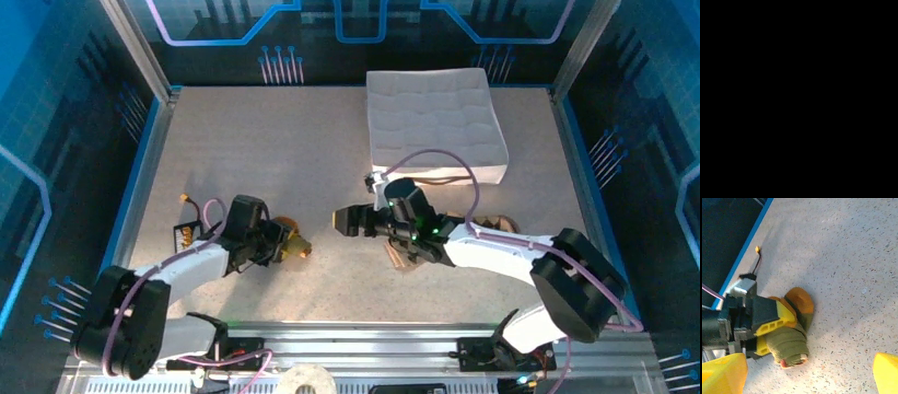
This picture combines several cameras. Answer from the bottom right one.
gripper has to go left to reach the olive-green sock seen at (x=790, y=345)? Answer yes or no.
yes

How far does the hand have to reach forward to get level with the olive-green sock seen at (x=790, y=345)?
10.2 centimeters

